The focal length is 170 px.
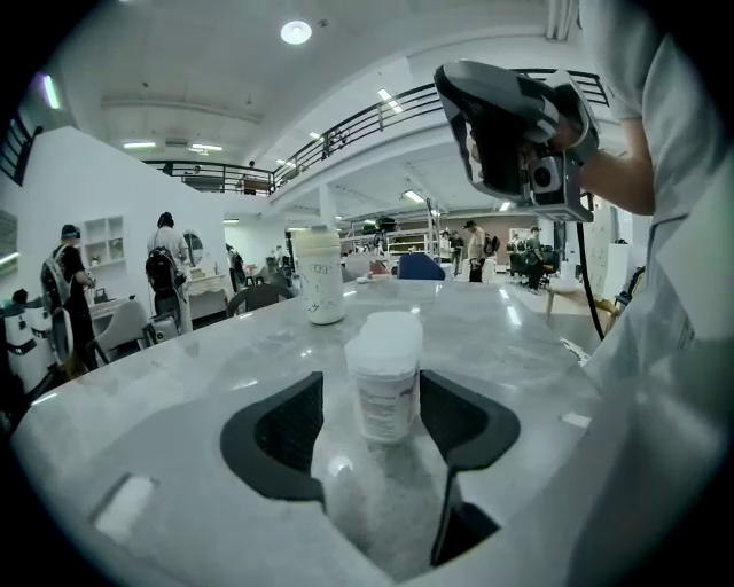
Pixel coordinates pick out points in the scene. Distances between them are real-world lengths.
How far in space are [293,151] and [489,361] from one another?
8.80 meters

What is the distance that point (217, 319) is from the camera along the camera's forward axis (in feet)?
7.96

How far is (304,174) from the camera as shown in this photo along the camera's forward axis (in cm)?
338.8

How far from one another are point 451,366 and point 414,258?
1245mm

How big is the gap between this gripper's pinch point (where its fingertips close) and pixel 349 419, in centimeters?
8.2

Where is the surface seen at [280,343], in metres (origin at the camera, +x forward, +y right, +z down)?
(0.278, -0.159, 0.098)

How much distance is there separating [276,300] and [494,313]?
5.064ft

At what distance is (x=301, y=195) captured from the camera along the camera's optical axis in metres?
3.78

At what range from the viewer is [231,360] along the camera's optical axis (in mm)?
220

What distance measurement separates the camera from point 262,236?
16.476 feet

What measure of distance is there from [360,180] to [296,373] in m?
4.18

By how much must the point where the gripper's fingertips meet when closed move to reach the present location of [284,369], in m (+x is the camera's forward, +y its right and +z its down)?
(0.098, -0.124, 0.057)

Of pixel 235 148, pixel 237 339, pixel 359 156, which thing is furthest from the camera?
pixel 235 148

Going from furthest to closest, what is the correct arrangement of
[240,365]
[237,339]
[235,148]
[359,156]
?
[235,148]
[359,156]
[237,339]
[240,365]

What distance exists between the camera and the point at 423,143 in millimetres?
2100

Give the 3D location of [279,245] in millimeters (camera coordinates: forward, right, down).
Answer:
(5528, -3182, -1469)

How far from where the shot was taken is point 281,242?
5600mm

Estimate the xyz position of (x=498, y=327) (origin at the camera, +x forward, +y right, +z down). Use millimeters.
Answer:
(271, 232, 72)

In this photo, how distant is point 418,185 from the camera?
3635mm

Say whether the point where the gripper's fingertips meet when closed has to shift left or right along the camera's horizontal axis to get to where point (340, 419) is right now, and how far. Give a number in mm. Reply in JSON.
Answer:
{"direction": "left", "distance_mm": 37}

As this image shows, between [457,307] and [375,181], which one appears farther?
[375,181]

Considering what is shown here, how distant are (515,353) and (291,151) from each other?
8791mm

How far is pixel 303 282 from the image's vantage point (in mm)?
321

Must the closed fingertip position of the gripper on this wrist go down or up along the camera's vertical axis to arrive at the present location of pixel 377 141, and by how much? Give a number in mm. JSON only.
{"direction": "up", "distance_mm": 2472}

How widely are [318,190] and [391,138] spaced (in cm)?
218.0

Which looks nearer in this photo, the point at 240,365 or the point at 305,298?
the point at 240,365

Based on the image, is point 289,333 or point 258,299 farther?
point 258,299
